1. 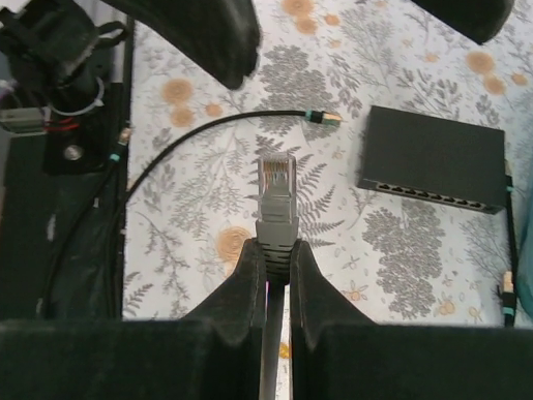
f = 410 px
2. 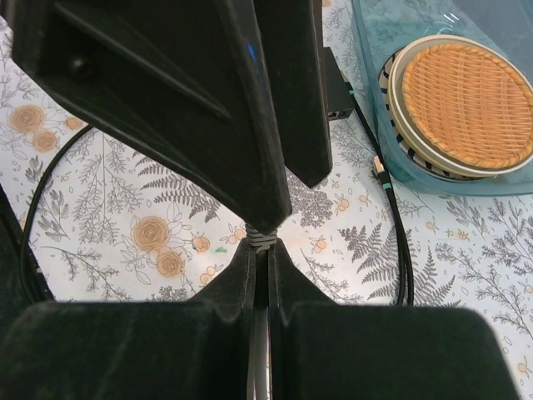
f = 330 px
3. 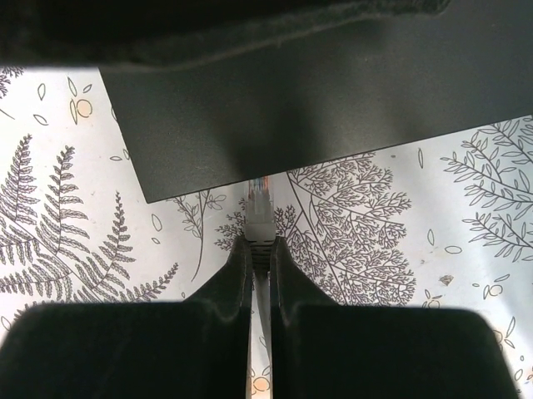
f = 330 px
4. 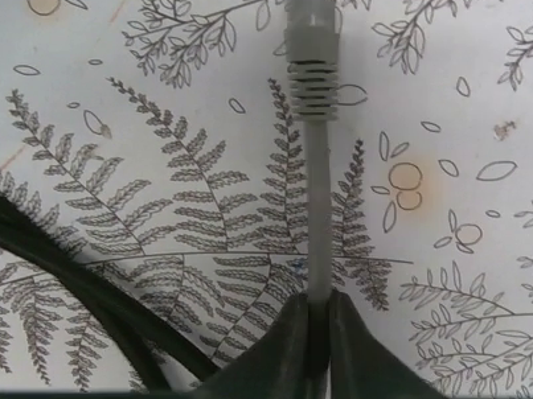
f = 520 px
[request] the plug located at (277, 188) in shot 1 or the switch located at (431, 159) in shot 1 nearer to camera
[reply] The plug is nearer the lens.
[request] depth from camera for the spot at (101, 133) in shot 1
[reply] It's roughly 0.480 meters from the lens.
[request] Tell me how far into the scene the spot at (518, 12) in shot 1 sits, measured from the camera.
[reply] About 0.574 meters.
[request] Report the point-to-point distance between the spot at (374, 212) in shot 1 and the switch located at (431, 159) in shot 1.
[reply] roughly 0.088 meters
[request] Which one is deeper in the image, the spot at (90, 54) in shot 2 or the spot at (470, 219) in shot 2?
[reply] Probably the spot at (470, 219) in shot 2.
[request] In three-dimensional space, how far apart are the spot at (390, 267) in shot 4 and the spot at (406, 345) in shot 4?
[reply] Roughly 0.025 meters in a straight line.
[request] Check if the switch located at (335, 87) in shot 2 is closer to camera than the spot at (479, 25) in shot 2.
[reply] yep
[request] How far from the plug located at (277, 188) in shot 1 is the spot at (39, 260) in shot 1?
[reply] Roughly 0.382 meters.
